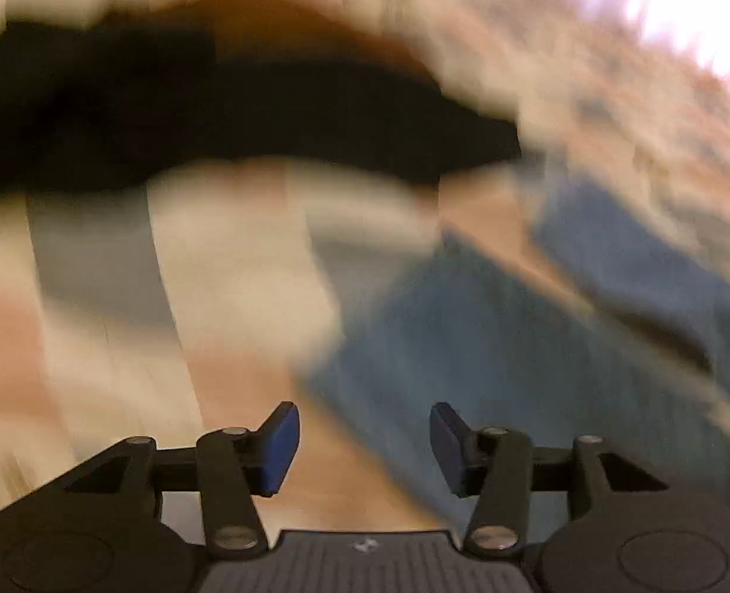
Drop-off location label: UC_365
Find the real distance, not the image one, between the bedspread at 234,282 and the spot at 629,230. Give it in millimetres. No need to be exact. 397 millimeters
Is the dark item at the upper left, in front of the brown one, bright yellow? No, that item is black.
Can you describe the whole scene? A dark gripper with two fingers reaches in from the bottom over a surface patterned in cream, peach and grey. Blue fabric-like pieces lie on the right, and a black item with something brown behind it is at the upper left. The picture is blurred, and there is a bright patch in the top right corner.
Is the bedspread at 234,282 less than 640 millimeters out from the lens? yes
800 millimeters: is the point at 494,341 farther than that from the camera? no
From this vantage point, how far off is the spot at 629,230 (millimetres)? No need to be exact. 411 millimeters
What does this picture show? It is a blurry view past two dark gripper fingers of blue and black cloth-like items lying on a patterned surface in cream, peach and grey.
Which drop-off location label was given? UC_365
